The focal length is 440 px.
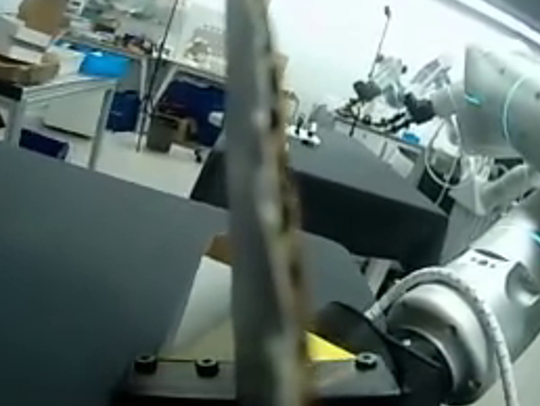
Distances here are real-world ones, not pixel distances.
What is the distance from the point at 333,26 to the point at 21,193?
461.9 cm

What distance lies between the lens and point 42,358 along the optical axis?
298 millimetres

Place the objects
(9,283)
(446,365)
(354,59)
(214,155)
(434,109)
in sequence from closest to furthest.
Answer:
(446,365)
(9,283)
(214,155)
(434,109)
(354,59)

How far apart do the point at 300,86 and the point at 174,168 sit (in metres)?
1.98

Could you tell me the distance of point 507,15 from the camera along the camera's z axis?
4344mm

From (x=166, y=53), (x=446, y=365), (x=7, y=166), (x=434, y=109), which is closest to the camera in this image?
(x=446, y=365)

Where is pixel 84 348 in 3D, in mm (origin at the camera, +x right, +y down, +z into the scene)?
(-151, 124, 329)

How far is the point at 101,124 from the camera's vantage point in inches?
85.85

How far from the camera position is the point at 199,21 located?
173.83 inches

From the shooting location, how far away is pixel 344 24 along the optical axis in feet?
15.07

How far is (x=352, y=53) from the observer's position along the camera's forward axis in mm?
4692

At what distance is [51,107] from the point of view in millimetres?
3379

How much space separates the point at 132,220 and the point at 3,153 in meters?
0.28

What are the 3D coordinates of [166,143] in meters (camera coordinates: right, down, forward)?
(-0.882, -0.502, 3.663)

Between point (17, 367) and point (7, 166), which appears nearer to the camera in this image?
point (17, 367)

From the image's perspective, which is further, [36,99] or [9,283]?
[36,99]

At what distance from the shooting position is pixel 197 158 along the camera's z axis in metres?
3.90

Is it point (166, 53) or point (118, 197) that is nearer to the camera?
point (118, 197)

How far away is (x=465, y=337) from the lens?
25.8 cm

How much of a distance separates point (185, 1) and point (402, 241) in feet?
13.30

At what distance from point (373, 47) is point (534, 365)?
3795 mm

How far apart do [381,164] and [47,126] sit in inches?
113.99

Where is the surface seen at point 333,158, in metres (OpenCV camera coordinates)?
(0.228, -0.158, 1.551)
